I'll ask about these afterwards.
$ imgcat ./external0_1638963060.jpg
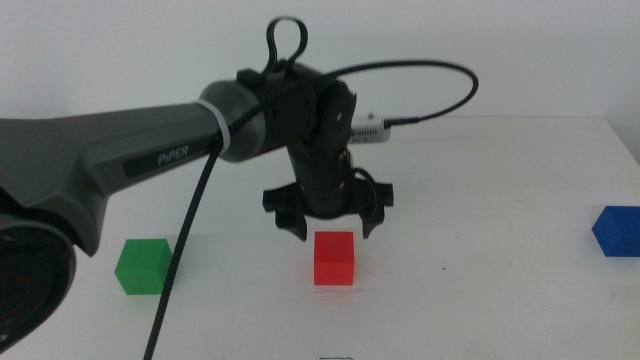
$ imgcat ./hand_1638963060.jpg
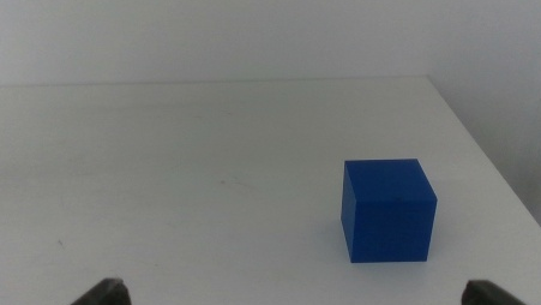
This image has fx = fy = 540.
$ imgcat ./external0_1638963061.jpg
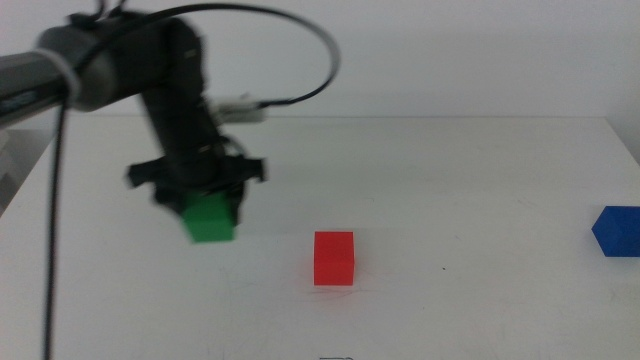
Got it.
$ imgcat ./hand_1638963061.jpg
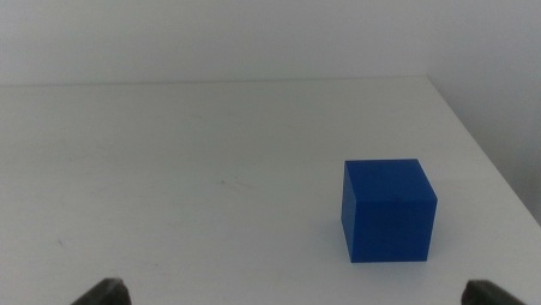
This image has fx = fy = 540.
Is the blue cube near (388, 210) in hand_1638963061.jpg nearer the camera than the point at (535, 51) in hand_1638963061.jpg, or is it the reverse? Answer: the blue cube near (388, 210) in hand_1638963061.jpg
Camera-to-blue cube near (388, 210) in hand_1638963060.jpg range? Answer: around 34.1 centimeters
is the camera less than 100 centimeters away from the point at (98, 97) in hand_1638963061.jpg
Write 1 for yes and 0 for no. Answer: 1
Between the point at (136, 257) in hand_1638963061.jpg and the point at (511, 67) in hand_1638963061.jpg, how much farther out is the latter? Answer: around 27.9 centimeters
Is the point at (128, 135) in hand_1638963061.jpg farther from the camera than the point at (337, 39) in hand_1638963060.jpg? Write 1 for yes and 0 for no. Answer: 0
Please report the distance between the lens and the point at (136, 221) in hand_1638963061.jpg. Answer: around 40.5 centimeters
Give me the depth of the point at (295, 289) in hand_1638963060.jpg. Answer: around 34.2 centimeters
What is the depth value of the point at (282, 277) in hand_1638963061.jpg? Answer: around 35.2 centimeters
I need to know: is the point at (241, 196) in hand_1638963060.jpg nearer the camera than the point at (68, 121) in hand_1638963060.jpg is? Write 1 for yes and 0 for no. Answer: 1
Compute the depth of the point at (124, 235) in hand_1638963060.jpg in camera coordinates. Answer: around 39.2 centimeters
